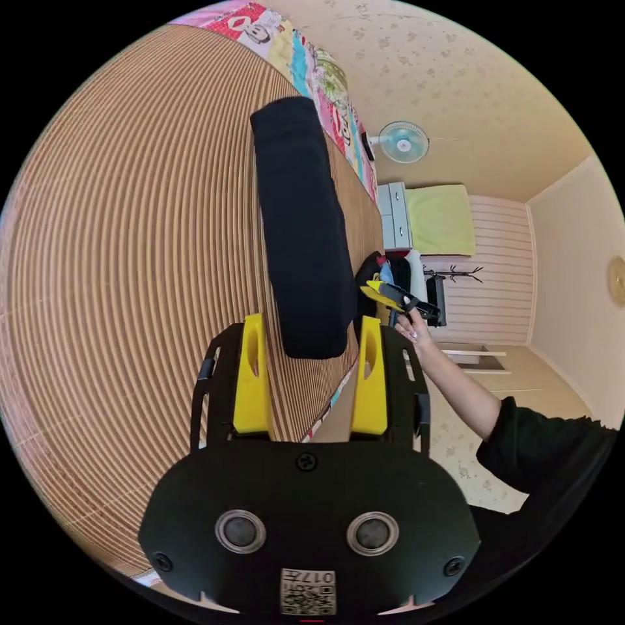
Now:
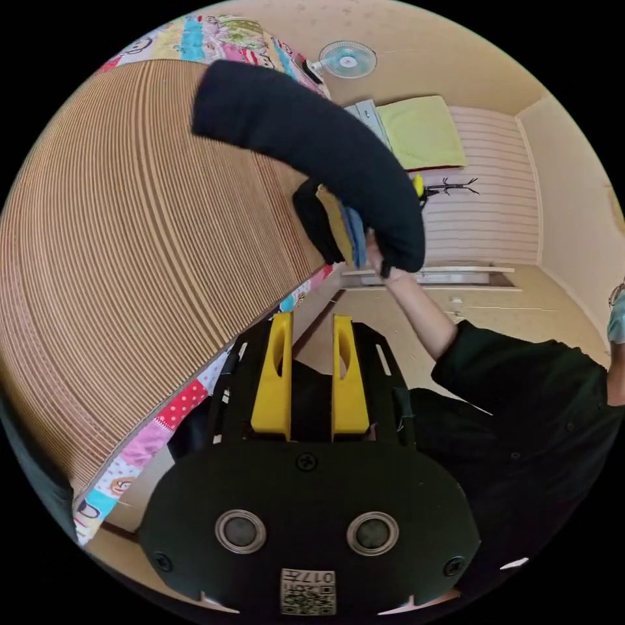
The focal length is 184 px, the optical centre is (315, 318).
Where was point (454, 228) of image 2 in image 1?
[454, 312]
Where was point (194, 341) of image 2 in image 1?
hidden
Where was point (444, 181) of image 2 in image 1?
[452, 269]
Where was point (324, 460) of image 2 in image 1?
on the gripper
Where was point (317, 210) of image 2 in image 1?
[367, 309]
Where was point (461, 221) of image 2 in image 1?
[462, 306]
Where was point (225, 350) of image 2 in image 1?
hidden
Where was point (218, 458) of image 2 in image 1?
on the gripper
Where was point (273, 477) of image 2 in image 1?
on the gripper
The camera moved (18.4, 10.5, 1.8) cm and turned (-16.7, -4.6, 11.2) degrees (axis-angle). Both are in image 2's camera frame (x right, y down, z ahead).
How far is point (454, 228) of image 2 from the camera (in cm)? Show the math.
Same point in image 1: (454, 312)
Lens distortion: too large to triangulate
Depth by eye ≈ 169.7 cm
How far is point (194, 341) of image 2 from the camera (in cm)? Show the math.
Same point in image 1: hidden, so can't triangulate
Depth by eye ≈ 27.2 cm
